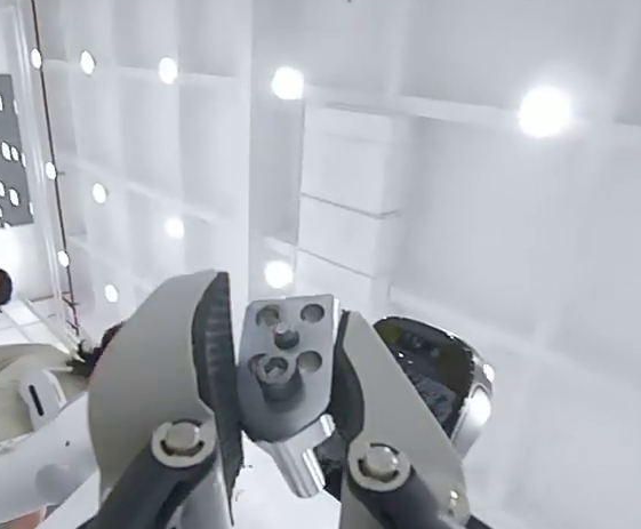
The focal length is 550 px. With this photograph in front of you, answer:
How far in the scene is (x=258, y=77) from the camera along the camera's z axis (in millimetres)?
4962

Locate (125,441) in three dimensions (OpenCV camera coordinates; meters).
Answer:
(-0.033, 0.030, 0.088)

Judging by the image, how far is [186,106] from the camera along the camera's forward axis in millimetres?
5530

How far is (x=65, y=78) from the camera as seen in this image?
6.72m

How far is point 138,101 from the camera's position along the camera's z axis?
600.1cm

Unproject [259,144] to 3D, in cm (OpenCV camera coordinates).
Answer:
(-54.2, -105.9, 499.9)

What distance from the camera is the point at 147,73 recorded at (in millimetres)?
5796

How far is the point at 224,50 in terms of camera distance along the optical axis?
201.95 inches

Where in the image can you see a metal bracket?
(289, 370)

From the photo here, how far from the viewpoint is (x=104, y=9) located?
6.11 metres

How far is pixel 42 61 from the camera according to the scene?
6897mm
